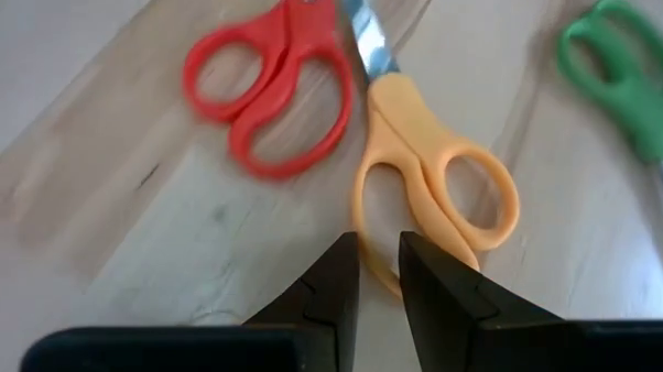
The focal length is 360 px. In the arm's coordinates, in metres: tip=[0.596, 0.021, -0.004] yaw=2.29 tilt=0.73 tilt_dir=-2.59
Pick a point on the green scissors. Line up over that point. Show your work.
Green scissors: at (640, 104)
Spot straight below the gripper: (384, 253)
Gap right in the image ≈ 0.090 m
Gap up in the image ≈ 0.051 m
Image right, in the arm's axes = (cos(yaw), sin(yaw)) = (cos(2.29), sin(2.29)) = (-0.659, 0.752)
Image up, in the arm's axes = (-sin(yaw), cos(yaw)) = (-0.752, -0.659)
Move = gap right * image right + gap up * image up = 0.090 * (-0.659, 0.752) + 0.051 * (-0.752, -0.659) = (-0.098, 0.034) m
Goal = tip + move = (0.596, 0.021) + (-0.098, 0.034) = (0.498, 0.055) m
Distance to move = sqrt((-0.098)^2 + 0.034^2) = 0.104 m
Lined up before moving (within 0.02 m)? 0.104 >= 0.02, so no
